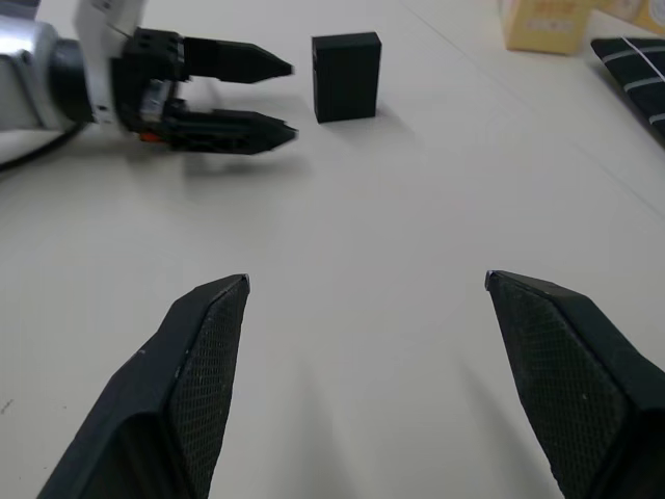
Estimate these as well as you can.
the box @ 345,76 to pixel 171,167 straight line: 0.135 m
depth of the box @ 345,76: 0.286 m
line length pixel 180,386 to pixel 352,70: 0.268 m
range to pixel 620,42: 0.355 m
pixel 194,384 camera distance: 0.066 m
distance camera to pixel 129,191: 0.259 m
